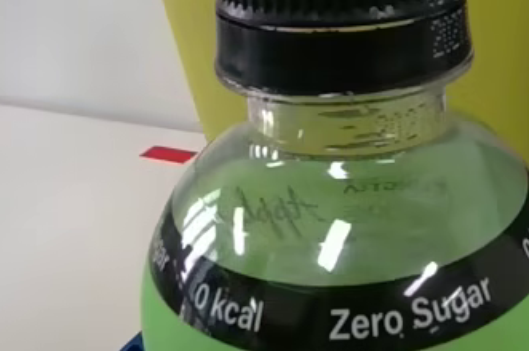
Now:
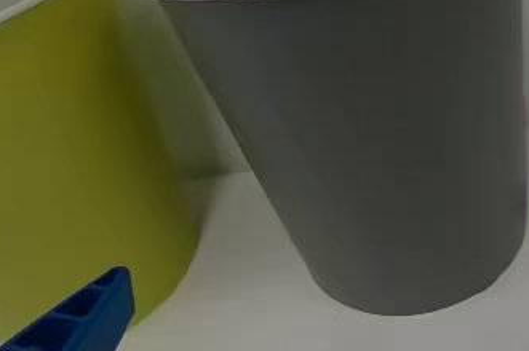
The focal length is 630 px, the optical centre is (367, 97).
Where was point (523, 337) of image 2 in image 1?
out of view
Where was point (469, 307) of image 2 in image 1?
out of view
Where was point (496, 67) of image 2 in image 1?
out of view
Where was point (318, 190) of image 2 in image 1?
out of view
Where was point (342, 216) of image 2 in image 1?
out of view
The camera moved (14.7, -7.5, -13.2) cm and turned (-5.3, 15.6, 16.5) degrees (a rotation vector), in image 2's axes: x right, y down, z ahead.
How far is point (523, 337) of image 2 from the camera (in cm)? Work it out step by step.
In image 1: out of view, so can't triangulate
Estimated depth ≈ 35.0 cm
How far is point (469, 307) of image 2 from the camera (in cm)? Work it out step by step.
In image 1: out of view, so can't triangulate
Estimated depth ≈ 37.5 cm
